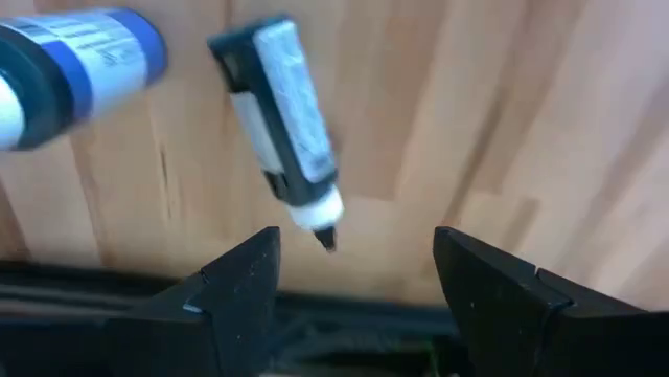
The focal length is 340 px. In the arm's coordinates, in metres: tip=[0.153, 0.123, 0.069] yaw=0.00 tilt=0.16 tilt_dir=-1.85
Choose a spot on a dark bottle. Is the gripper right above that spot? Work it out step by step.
Dark bottle: pixel (279, 125)
Spot straight below the gripper: (360, 147)
Gap right in the picture ≈ -0.034 m
Gap up in the picture ≈ 0.024 m
Picture right, in the arm's axes = (cos(yaw), sin(yaw)) = (cos(0.00), sin(0.00)) = (1.000, 0.000)
Picture up, in the arm's axes = (-sin(yaw), cos(yaw)) = (0.000, 1.000)
Move = gap right · picture right + gap up · picture up = -0.034 · (1.000, 0.000) + 0.024 · (0.000, 1.000) = (-0.034, 0.024) m
Goal = tip + move = (0.153, 0.123) + (-0.034, 0.024) = (0.119, 0.147) m
Distance to move = √((-0.034)² + 0.024²) = 0.042 m
Lined up (within 0.02 m)? 0.042 ≥ 0.02, so no
